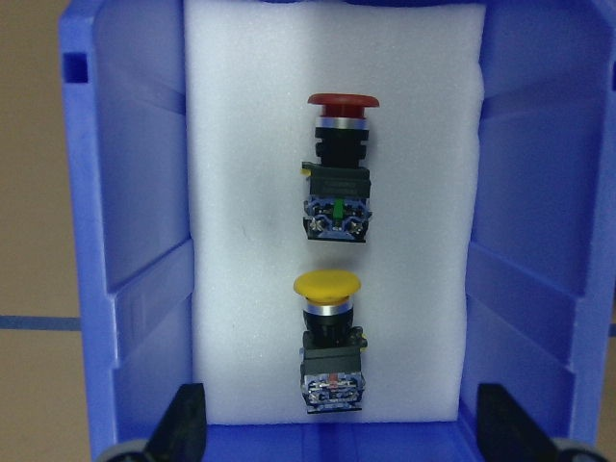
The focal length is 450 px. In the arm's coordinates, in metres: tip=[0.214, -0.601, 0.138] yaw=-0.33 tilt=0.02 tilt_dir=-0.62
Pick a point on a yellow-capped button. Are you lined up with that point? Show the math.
Yellow-capped button: at (327, 328)
Spot straight below the gripper: (331, 317)
Gap right in the image ≈ -0.002 m
Gap up in the image ≈ -0.007 m
Image right, in the arm's axes = (cos(yaw), sin(yaw)) = (cos(-0.33), sin(-0.33)) = (0.946, -0.324)
Image up, in the arm's axes = (-sin(yaw), cos(yaw)) = (0.324, 0.946)
Move = gap right · image right + gap up · image up = -0.002 · (0.946, -0.324) + (-0.007) · (0.324, 0.946) = (-0.004, -0.006) m
Goal = tip + move = (0.214, -0.601) + (-0.004, -0.006) = (0.210, -0.607) m
Distance to move = √((-0.004)² + (-0.006)²) = 0.007 m
Lined up (within 0.02 m)? 0.007 < 0.02, so yes
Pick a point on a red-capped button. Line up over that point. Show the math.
Red-capped button: at (339, 164)
Spot straight below the gripper: (331, 317)
Gap right in the image ≈ 0.006 m
Gap up in the image ≈ 0.084 m
Image right, in the arm's axes = (cos(yaw), sin(yaw)) = (cos(-0.33), sin(-0.33)) = (0.946, -0.324)
Image up, in the arm's axes = (-sin(yaw), cos(yaw)) = (0.324, 0.946)
Move = gap right · image right + gap up · image up = 0.006 · (0.946, -0.324) + 0.084 · (0.324, 0.946) = (0.033, 0.078) m
Goal = tip + move = (0.214, -0.601) + (0.033, 0.078) = (0.247, -0.523) m
Distance to move = √(0.033² + 0.078²) = 0.085 m
Lined up before moving (within 0.02 m)? 0.085 ≥ 0.02, so no
